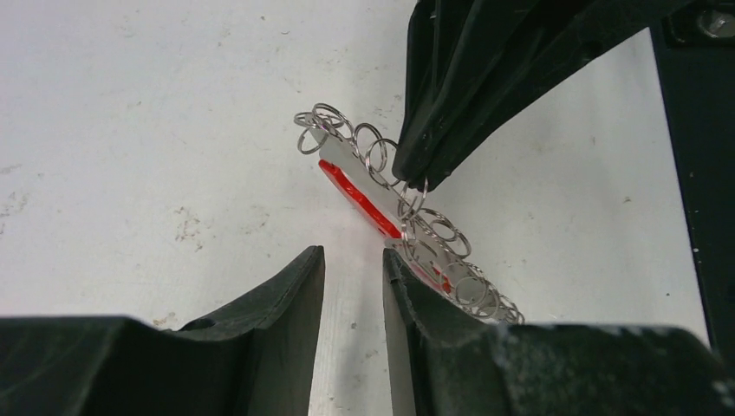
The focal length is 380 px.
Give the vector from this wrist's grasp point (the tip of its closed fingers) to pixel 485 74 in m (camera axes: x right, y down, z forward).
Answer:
(0.047, -0.065, -0.018)

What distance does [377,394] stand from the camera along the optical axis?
0.751 ft

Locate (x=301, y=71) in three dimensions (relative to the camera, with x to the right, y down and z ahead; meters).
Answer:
(-0.054, -0.119, 0.316)

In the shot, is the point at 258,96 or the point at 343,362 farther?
the point at 258,96

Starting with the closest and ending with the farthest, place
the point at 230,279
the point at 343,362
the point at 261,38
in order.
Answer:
the point at 343,362, the point at 230,279, the point at 261,38

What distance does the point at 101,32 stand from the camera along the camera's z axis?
1.120ft

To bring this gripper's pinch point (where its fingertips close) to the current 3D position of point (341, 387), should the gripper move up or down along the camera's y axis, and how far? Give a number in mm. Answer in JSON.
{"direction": "down", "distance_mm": 91}

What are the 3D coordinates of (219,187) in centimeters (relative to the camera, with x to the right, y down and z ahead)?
(-11.0, -1.9, 28.2)

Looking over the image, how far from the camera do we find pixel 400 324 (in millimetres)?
81

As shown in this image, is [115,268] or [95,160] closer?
[115,268]

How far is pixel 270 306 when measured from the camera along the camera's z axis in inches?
3.38

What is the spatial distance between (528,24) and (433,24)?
4.5 cm

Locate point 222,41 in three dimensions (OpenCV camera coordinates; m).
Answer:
(-0.127, -0.153, 0.332)

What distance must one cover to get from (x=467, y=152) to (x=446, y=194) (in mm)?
123

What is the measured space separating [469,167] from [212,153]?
0.647 feet

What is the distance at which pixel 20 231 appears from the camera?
0.276 m

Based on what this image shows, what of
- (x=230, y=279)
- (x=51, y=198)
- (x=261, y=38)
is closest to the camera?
(x=230, y=279)

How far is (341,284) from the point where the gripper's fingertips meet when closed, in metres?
0.109

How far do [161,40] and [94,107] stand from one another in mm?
84

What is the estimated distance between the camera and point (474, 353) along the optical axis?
3.4cm

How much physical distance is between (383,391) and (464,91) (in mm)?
182

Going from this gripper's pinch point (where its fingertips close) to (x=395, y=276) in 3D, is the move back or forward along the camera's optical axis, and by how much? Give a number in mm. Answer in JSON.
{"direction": "back", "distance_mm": 40}

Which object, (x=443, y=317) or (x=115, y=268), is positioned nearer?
(x=443, y=317)

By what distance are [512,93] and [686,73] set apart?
271 millimetres

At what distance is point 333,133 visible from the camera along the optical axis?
0.173 metres

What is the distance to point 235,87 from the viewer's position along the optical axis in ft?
1.028

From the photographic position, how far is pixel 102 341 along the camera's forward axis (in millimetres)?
32
